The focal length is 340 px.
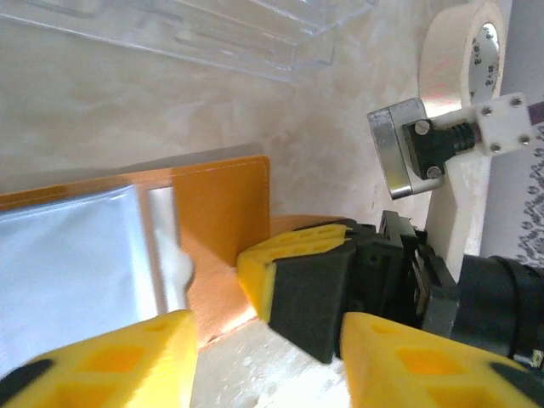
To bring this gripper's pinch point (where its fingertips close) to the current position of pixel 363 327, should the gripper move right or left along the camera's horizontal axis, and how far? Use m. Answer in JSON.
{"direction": "right", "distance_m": 0.022}

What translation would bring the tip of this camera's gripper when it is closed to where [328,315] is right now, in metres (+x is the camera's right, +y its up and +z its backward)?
(0.028, -0.016, -0.060)

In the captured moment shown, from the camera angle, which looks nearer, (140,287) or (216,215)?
(140,287)

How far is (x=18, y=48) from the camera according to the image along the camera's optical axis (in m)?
0.115

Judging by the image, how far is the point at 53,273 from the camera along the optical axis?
0.123m

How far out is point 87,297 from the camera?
0.435 ft

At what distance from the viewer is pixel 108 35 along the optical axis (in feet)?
0.433

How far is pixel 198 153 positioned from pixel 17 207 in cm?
7.9

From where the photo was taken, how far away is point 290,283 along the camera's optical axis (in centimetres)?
15.7

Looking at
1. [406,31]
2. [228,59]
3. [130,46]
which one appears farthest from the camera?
[406,31]

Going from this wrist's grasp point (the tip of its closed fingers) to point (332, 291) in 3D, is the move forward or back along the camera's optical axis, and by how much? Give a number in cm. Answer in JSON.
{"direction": "forward", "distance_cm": 5.7}

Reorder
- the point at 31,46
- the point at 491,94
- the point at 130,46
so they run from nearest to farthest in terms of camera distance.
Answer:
the point at 31,46 < the point at 130,46 < the point at 491,94

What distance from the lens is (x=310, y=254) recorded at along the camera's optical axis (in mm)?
156

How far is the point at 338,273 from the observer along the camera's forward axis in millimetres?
148

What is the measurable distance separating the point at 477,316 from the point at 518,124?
0.080 metres

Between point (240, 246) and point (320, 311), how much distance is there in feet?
0.200

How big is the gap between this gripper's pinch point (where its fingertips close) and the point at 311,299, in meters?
0.065

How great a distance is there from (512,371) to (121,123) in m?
0.149

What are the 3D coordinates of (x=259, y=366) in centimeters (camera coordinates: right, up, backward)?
(-0.5, -11.0, -22.8)

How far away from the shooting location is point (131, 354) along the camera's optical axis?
0.229 ft

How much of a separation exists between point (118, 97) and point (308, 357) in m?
0.229

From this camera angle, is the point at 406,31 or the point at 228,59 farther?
the point at 406,31

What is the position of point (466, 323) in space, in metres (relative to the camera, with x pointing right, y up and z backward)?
(0.086, -0.050, -0.142)

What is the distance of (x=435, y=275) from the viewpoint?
0.129 metres

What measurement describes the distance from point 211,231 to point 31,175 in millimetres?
84

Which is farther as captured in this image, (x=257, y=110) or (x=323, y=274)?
(x=257, y=110)

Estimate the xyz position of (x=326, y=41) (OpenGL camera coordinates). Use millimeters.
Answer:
(39, 107, -215)
